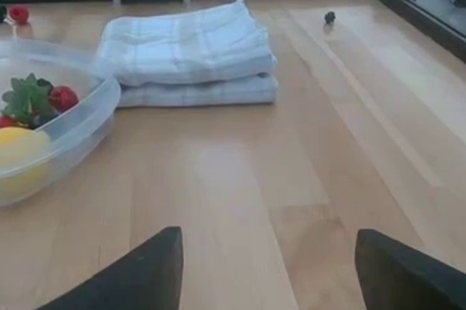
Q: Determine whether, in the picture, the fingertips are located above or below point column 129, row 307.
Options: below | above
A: above
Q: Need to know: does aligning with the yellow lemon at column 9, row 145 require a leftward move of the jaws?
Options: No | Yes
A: Yes
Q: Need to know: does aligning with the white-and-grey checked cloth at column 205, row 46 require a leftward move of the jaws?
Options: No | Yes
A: Yes
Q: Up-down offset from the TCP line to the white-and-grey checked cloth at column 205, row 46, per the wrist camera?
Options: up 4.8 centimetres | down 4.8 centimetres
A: up 4.8 centimetres
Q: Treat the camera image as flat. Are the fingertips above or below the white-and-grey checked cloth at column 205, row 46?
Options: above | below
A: below
